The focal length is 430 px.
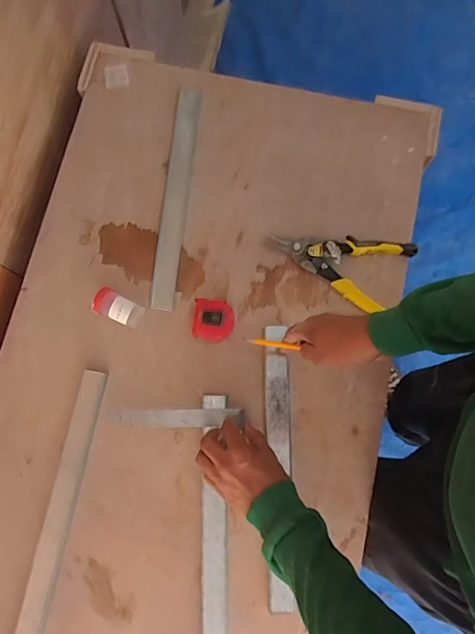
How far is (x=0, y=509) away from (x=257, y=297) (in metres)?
0.486

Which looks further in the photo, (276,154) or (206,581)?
(276,154)

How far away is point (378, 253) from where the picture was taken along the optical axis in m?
0.690

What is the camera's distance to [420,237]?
1.383 meters

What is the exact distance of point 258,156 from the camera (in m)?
0.724

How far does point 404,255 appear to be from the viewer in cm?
68.9

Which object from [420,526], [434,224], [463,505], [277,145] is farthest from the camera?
[434,224]

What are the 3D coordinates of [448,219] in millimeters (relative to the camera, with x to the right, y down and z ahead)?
(689, -317, 1408)

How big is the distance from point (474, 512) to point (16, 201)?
735 mm

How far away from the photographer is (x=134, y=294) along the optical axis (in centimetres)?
68.2

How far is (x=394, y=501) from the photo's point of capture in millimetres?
589

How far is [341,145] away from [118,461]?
62.2 cm

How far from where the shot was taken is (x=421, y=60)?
1.485 meters

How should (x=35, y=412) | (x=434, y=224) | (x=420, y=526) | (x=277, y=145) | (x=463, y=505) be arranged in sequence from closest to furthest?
1. (x=463, y=505)
2. (x=420, y=526)
3. (x=35, y=412)
4. (x=277, y=145)
5. (x=434, y=224)

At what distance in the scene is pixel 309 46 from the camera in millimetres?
1534

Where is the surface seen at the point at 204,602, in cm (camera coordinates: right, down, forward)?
(-4.6, 39.2, 59.2)

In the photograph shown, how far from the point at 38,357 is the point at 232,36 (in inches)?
55.73

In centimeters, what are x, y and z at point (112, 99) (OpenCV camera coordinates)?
(-21.5, -37.6, 74.5)

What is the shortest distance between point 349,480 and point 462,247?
104.5 centimetres

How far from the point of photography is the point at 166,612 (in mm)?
598

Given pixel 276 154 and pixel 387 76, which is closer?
pixel 276 154

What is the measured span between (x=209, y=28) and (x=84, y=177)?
110.6 centimetres

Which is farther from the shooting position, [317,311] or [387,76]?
[387,76]
